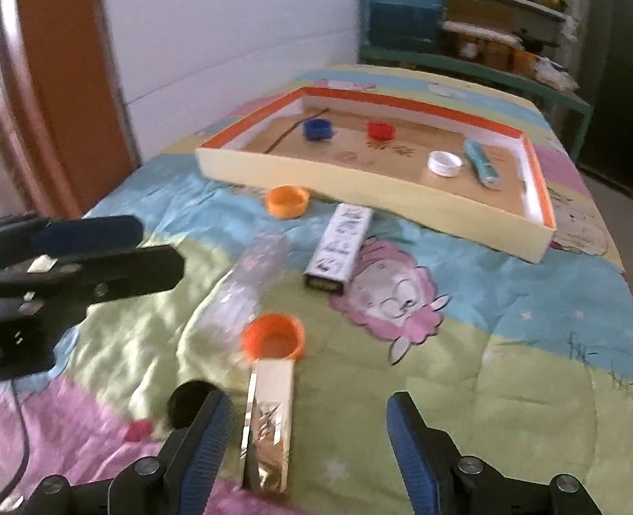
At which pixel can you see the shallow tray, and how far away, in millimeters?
(373, 188), 243 millimeters

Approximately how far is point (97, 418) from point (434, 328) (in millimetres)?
191

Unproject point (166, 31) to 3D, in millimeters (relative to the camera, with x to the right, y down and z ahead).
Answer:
(-171, -275, 312)

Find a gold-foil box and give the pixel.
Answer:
(269, 429)

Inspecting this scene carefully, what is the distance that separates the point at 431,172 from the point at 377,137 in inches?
3.03

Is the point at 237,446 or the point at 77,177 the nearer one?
the point at 237,446

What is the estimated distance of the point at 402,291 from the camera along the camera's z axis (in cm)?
19.9

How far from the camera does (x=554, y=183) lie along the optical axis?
0.32 metres

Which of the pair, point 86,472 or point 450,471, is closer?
point 450,471

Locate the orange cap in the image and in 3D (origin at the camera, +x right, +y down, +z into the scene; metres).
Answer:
[274,339], at (-0.021, 0.041, 0.170)

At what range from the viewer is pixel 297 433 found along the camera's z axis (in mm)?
137

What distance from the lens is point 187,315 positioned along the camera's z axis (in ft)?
0.62

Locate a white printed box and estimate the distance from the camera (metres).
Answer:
(340,250), 0.210 metres

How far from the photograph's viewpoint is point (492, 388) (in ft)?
0.49

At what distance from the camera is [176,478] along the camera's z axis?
2.53 inches

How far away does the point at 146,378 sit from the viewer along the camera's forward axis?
157 mm

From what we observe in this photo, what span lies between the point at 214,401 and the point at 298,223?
0.17 m

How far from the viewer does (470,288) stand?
19.9 centimetres

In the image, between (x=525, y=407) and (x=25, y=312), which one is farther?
(x=525, y=407)

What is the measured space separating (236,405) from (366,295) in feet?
0.31

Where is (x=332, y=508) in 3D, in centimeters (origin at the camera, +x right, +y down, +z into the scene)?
(0.7, 10.0, 11.1)
